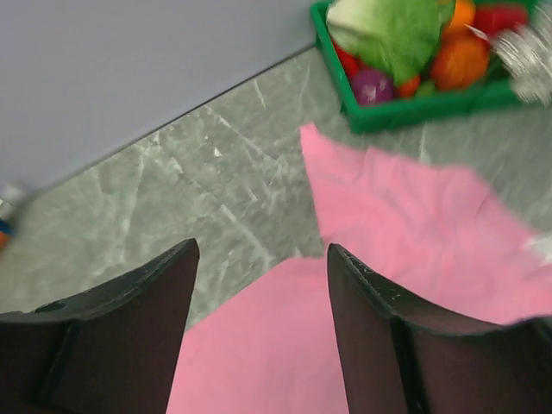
Work out which of the point at <498, 272> and the point at <58, 15> is closer to the camera. Format: JSON
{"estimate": "point at <58, 15>"}
The point at <377, 314> and the point at <449, 275>: which one is nearer to the camera? Format: JSON
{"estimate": "point at <377, 314>"}
Need to know the nearer one: the point at <418, 392> or the point at <58, 149>. Format: JSON
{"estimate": "point at <418, 392>"}
